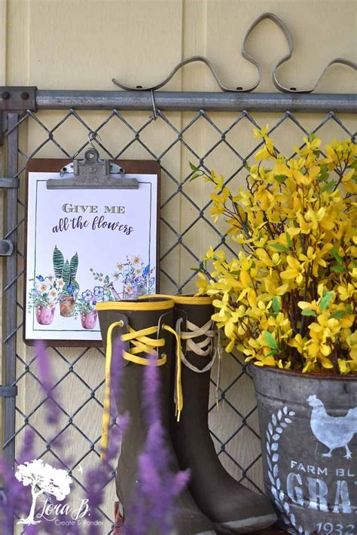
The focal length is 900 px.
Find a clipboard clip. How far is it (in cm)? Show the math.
Position in the image: (93, 174)
Endpoints: (49, 178), (136, 178)
Span in pixels = 136 - 49 = 87 px
Physical span ≈ 14.6 cm
Depth = focal length · physical span / span in pixels = 900 · 14.6 / 87 = 151.0 cm
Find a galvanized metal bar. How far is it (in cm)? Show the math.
Position in the image: (12, 293)
Endpoints: (9, 465), (12, 113)
Span in pixels = √((12 - 9)² + (465 - 113)²) = 352 px
Physical span ≈ 59.7 cm
Depth = focal length · physical span / span in pixels = 900 · 59.7 / 352 = 152.6 cm
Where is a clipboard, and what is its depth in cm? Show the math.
Position in the image: (86, 242)
Endpoints: (55, 345), (112, 161)
Span in pixels = √((112 - 55)² + (345 - 161)²) = 193 px
Physical span ≈ 32.3 cm
Depth = focal length · physical span / span in pixels = 900 · 32.3 / 193 = 150.6 cm
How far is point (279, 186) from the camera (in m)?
1.370
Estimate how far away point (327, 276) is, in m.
1.345
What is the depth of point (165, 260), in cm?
153.5
